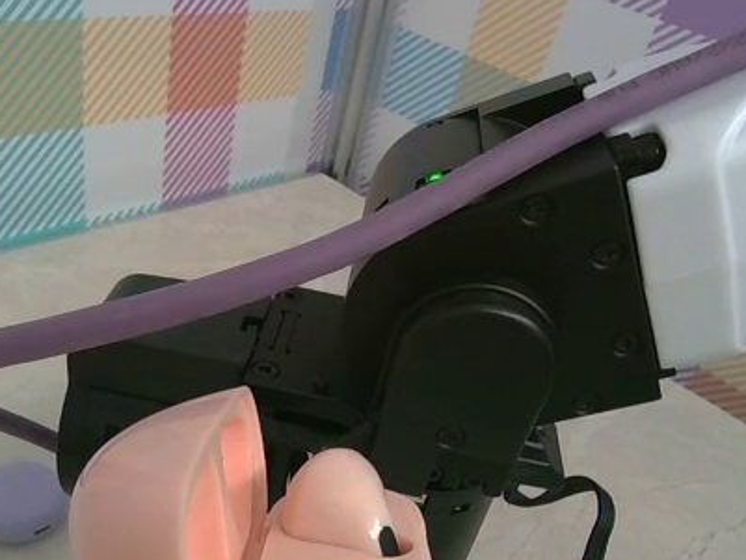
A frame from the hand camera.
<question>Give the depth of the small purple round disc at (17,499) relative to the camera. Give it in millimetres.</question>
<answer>About 386 millimetres from the camera.</answer>
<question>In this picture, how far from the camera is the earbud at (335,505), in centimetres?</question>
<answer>Roughly 8 centimetres.</answer>
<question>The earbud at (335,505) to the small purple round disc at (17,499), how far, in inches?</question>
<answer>Just about 14 inches.</answer>
